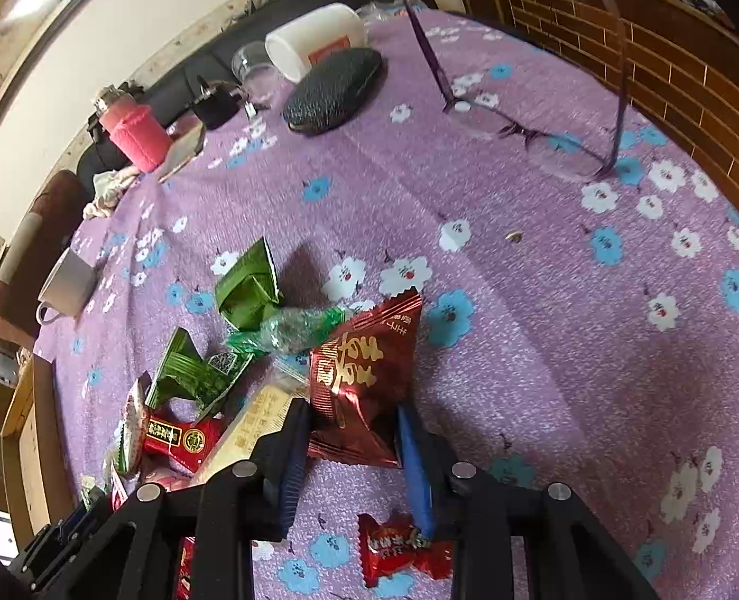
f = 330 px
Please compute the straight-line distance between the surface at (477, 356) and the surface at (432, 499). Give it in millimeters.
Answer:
78 mm.
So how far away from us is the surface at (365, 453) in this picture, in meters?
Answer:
0.107 m.
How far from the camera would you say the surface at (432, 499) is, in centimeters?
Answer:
6.6 cm.
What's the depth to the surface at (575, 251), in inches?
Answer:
5.4 in.
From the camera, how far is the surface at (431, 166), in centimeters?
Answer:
19.4 cm.
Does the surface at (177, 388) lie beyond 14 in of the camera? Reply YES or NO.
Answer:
NO.
